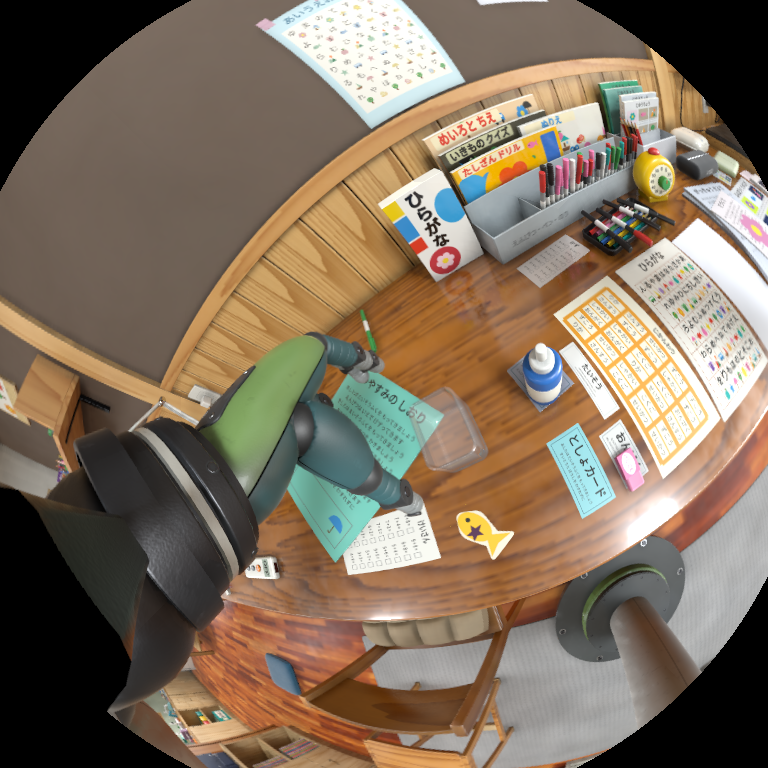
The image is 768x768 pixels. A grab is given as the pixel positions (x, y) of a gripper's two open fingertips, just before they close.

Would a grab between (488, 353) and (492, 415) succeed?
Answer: No

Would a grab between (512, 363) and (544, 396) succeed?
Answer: No

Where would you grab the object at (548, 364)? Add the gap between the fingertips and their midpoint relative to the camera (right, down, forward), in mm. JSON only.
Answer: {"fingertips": [[519, 368], [564, 364]], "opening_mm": 47, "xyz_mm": [156, -18, 223]}

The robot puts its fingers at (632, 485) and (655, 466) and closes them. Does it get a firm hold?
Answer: No

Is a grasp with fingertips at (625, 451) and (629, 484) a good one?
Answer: No

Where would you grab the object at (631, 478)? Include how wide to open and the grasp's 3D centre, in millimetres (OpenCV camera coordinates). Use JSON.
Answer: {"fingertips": [[613, 480], [642, 459]], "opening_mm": 45, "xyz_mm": [278, 98, 188]}

